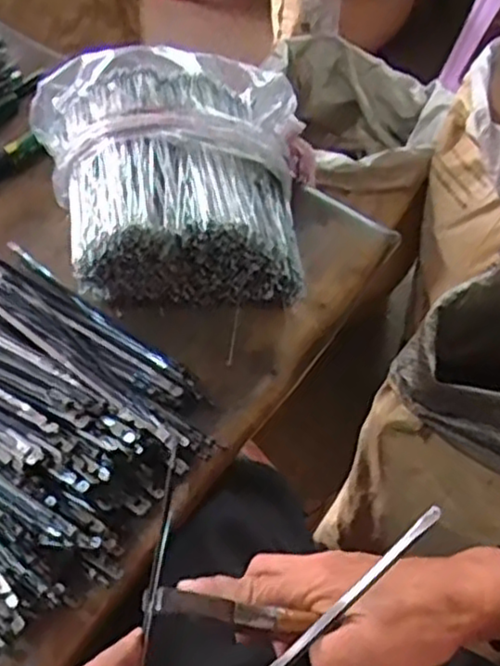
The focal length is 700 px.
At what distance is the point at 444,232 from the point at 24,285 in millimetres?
573

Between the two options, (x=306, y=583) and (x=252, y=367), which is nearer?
(x=306, y=583)

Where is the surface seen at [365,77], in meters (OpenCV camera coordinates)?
(0.187, -0.415, 1.165)

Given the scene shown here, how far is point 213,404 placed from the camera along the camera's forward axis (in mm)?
499

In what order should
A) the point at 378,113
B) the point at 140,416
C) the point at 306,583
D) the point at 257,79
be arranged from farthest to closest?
the point at 378,113
the point at 257,79
the point at 140,416
the point at 306,583

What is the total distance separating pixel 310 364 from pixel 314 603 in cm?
23.4

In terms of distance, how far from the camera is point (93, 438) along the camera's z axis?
0.423 meters

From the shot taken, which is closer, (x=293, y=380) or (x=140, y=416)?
(x=140, y=416)

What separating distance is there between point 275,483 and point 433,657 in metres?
0.259

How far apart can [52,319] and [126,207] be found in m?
0.097

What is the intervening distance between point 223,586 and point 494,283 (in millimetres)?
454

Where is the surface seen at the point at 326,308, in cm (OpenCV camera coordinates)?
(6.1, -2.0, 56.8)

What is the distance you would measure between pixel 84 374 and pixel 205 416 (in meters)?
0.087

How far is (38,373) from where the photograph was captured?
452mm

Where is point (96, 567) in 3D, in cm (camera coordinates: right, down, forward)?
(-9.4, 14.3, 42.4)

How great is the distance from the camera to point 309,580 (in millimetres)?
361

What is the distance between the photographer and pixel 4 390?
0.441m

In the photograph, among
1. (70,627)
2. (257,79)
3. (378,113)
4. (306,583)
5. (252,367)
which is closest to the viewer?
(306,583)

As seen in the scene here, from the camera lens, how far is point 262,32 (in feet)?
6.901

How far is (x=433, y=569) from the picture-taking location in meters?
0.361

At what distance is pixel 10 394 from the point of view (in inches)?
17.29

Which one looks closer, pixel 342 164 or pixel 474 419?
pixel 474 419

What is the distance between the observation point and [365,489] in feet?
2.384
